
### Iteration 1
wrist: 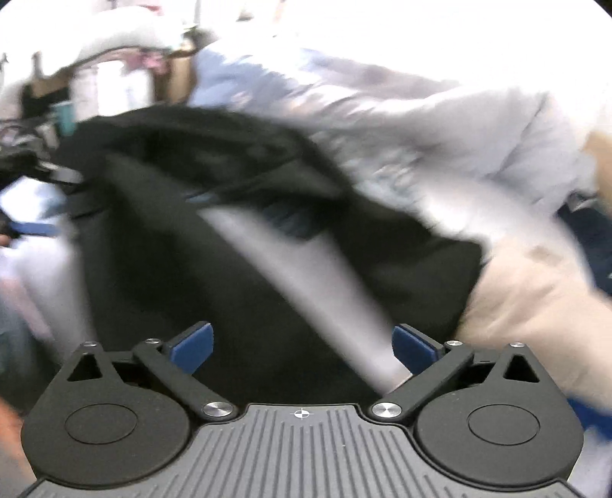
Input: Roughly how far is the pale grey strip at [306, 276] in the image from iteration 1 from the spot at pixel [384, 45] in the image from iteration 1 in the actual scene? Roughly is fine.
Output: 1321 millimeters.

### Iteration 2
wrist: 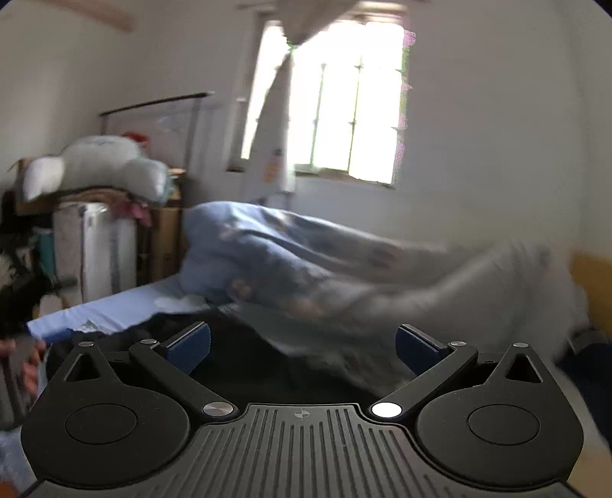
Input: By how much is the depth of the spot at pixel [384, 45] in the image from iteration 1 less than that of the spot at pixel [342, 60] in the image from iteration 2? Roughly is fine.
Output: 284 millimeters.
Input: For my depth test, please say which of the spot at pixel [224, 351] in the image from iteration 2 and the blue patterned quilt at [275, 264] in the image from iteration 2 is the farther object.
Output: The blue patterned quilt at [275, 264] in the image from iteration 2.
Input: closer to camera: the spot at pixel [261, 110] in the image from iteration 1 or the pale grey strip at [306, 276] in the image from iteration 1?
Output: The pale grey strip at [306, 276] in the image from iteration 1.
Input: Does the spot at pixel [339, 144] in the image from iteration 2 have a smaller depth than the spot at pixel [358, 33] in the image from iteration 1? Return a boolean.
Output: False
